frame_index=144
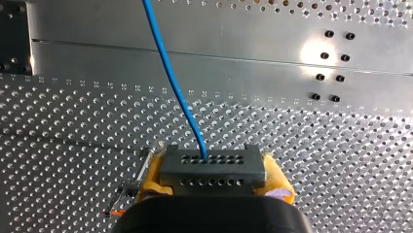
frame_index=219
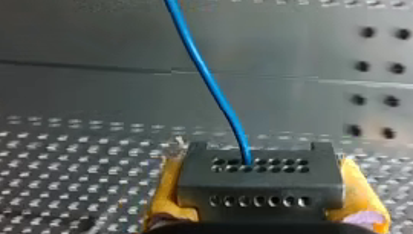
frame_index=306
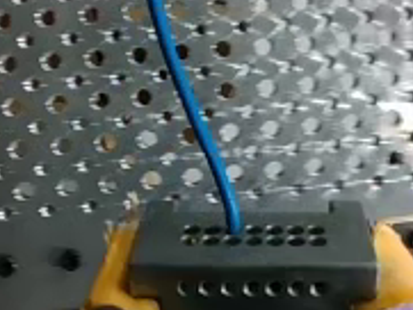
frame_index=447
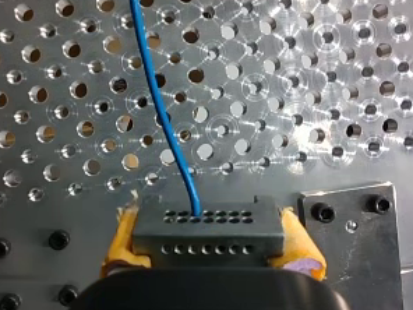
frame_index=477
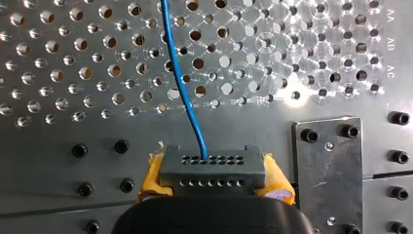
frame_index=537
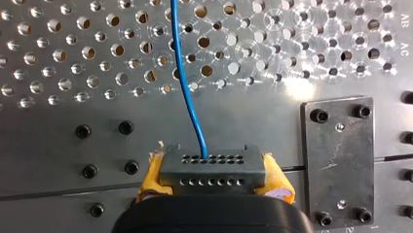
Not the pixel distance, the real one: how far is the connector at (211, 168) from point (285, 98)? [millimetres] About 121 millimeters, straight-line.
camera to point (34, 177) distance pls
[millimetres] Looks like 217 millimeters.
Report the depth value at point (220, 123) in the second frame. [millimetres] The camera is 435 millimeters from point (220, 123) in the second frame.
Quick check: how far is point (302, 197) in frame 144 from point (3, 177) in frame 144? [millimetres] About 495 millimeters, straight-line.
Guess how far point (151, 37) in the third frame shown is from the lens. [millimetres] Estimated at 324 millimeters.
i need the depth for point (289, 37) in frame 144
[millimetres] About 415 millimeters from the camera.
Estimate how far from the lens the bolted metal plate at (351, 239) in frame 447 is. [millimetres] About 228 millimeters.
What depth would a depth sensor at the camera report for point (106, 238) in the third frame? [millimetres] 333 millimeters from the camera.
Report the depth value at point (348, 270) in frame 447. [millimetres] Looks like 229 millimeters.
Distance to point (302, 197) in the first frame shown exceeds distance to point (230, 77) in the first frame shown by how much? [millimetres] 65 millimeters.
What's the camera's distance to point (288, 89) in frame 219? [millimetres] Looks like 417 millimeters.
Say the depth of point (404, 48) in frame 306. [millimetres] Looks like 327 millimeters.
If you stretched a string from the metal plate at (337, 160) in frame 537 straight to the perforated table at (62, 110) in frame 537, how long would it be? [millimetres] That's roughly 203 millimeters.
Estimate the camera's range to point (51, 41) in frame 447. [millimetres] Depth: 210 millimeters.
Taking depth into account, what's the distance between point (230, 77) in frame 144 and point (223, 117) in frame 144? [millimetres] The distance is about 63 millimeters.
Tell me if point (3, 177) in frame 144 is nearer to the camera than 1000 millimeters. Yes
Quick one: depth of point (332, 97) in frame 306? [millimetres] Point (332, 97) in frame 306 sits about 329 millimeters away.
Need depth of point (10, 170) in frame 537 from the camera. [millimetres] It's about 216 millimeters away.
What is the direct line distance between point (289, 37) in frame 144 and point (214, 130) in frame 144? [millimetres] ~174 millimeters
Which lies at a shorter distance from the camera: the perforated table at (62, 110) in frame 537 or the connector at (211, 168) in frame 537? That's the connector.
